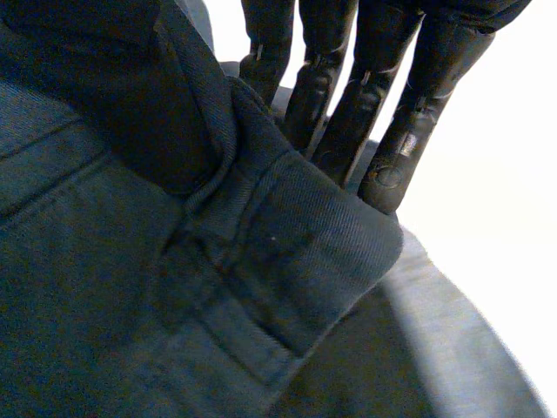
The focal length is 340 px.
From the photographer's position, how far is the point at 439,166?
0.534 meters

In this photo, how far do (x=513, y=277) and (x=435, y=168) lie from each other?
0.605 feet

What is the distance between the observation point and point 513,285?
0.454 metres

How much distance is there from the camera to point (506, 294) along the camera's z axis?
41.4 centimetres

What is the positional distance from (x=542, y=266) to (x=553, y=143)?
0.161 m

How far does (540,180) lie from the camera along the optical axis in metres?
0.446

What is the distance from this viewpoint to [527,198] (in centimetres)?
45.5

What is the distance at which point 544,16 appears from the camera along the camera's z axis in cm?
44.2

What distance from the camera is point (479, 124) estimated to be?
0.496 metres

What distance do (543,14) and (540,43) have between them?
0.037m

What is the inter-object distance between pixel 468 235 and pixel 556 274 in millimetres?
120

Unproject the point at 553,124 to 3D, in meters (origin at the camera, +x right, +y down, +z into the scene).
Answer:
(0.357, -0.104, 0.435)

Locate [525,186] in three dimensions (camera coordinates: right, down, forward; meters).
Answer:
(0.336, -0.026, 0.458)

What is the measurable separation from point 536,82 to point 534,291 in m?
0.276

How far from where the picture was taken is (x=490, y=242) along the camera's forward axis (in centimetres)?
48.6

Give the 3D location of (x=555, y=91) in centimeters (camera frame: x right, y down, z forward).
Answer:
(35.8, -14.7, 43.4)

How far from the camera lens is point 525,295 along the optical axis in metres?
0.456
